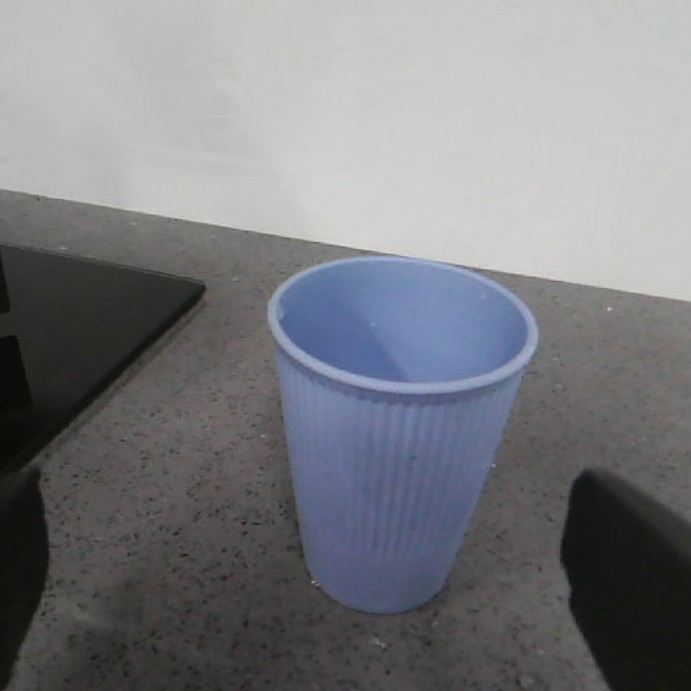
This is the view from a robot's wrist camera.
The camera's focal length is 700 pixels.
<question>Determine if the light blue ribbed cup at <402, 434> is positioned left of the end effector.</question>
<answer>no</answer>
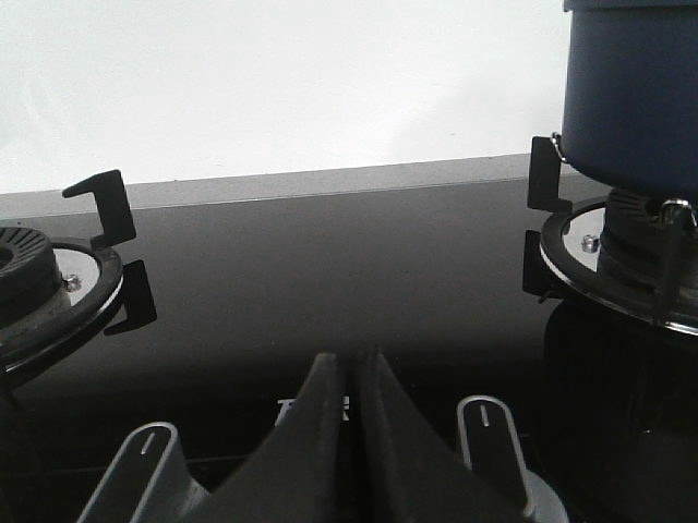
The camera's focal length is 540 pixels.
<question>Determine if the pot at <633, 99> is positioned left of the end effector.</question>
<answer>no</answer>
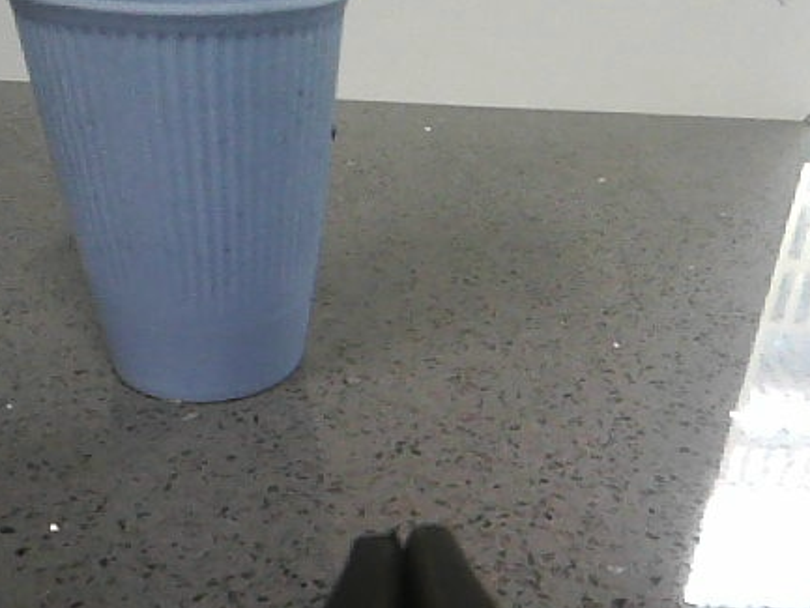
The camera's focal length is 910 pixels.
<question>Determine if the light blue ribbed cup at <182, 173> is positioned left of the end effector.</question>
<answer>yes</answer>
